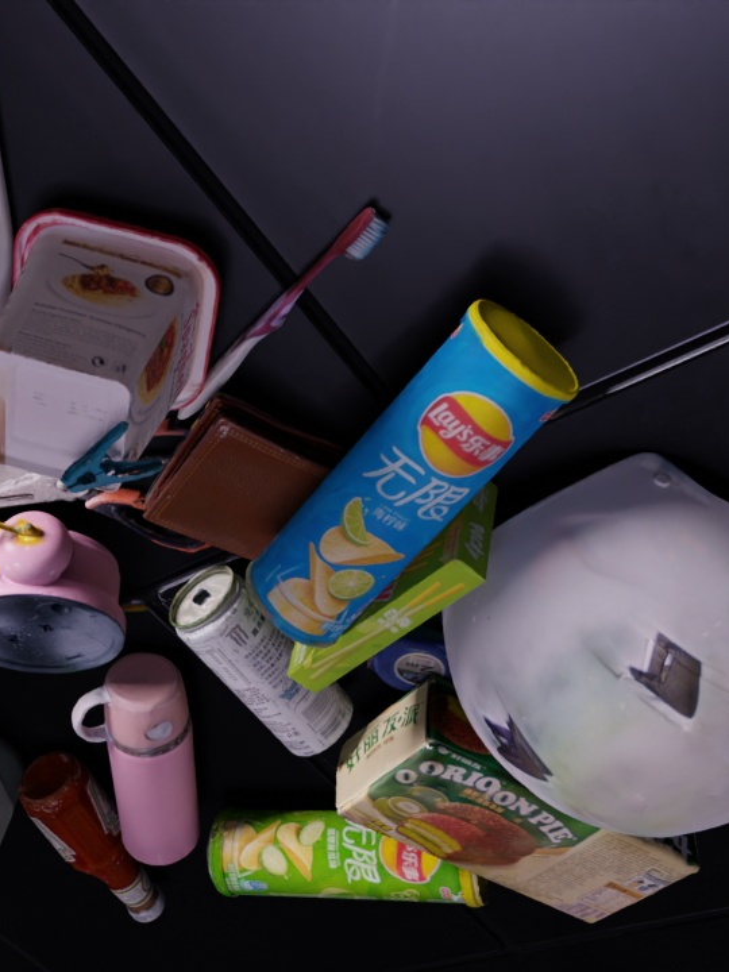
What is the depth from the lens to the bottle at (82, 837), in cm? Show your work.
Opposite edges: (34, 760), (152, 921)
True size parallel to the image plane ≈ 17.1 cm
Apparent size = √((152 - 34)² + (921 - 760)²) = 200 px
Focal length ≈ 1240 px
Distance = focal length · true size / apparent size = 1240 · 17.1 / 200 = 106.0 cm
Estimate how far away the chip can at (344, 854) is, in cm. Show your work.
Opposite edges: (207, 866), (477, 878)
True size parallel to the image plane ≈ 21.4 cm
Apparent size = √((477 - 207)² + (878 - 866)²) = 270 px
Distance = focal length · true size / apparent size = 1240 · 21.4 / 270 = 98.3 cm
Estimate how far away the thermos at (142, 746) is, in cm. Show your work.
Opposite edges: (111, 667), (191, 853)
True size parallel to the image plane ≈ 15.5 cm
Apparent size = √((191 - 111)² + (853 - 667)²) = 202 px
Distance = focal length · true size / apparent size = 1240 · 15.5 / 202 = 95.1 cm
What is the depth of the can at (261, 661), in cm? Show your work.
Opposite edges: (184, 583), (337, 742)
True size parallel to the image plane ≈ 15.3 cm
Apparent size = √((337 - 184)² + (742 - 583)²) = 221 px
Distance = focal length · true size / apparent size = 1240 · 15.3 / 221 = 85.8 cm
